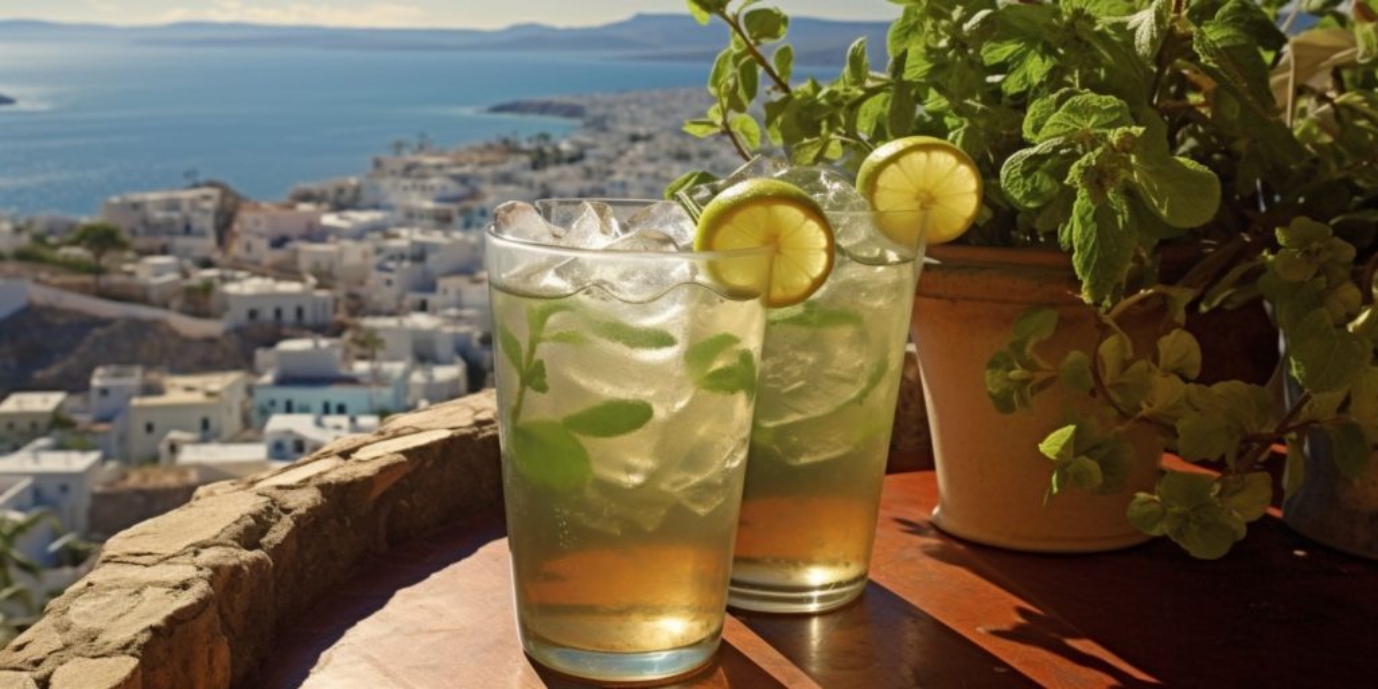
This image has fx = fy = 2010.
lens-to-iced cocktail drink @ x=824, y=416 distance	68.8 cm.
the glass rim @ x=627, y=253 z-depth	59.8 cm.
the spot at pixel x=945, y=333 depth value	75.8 cm.
